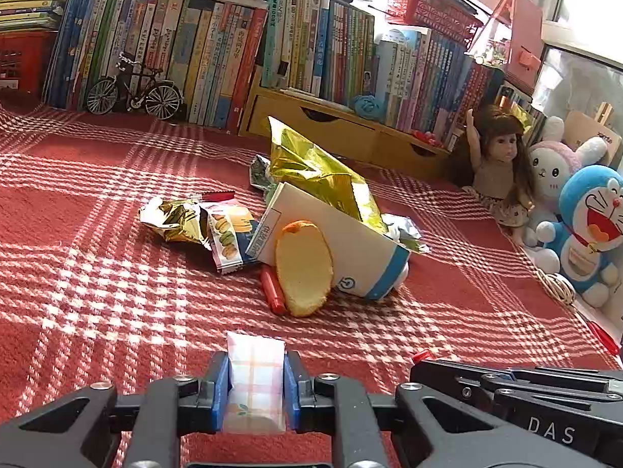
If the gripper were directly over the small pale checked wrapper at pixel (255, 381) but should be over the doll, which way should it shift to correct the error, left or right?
right
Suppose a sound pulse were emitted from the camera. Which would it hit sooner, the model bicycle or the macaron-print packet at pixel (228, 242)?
the macaron-print packet
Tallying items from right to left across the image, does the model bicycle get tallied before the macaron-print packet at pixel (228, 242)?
no
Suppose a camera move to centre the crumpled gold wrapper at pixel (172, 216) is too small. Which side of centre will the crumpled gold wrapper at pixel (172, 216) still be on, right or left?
left
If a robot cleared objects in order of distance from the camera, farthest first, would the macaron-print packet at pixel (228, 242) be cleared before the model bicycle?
no
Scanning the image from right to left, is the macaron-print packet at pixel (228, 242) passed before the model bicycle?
yes
